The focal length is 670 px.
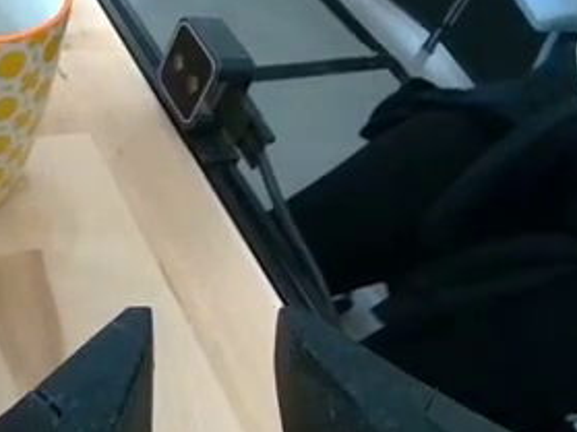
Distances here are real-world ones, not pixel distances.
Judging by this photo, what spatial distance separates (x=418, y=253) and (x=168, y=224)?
0.53 meters

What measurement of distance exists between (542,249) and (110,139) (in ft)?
1.71

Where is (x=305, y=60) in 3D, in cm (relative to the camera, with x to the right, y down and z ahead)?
(4.3, -48.2, 213.2)

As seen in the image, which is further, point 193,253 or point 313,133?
point 313,133

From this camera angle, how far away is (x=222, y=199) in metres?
0.35

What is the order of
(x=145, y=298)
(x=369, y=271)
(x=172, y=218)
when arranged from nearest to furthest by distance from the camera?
(x=145, y=298) → (x=172, y=218) → (x=369, y=271)

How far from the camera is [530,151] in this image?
2.421 ft

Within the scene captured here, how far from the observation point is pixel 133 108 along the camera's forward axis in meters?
0.38

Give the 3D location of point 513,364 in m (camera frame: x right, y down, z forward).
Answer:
(0.224, 0.152, 0.730)

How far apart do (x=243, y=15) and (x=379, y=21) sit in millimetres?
509

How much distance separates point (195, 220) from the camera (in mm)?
336

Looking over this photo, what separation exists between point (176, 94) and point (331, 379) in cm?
31.3

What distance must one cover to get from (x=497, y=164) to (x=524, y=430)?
275mm

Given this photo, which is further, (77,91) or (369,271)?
(369,271)

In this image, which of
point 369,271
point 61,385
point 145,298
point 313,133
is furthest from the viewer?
point 313,133

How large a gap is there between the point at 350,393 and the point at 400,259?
0.76 m

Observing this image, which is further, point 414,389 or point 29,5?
point 29,5

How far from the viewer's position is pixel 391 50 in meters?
2.34

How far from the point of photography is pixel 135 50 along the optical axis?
411 millimetres

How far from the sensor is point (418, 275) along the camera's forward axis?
792 millimetres

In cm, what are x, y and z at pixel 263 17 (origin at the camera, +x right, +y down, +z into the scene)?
(-8.8, -65.0, 222.1)

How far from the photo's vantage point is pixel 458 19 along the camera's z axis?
2278 mm

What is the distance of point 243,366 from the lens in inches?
11.42
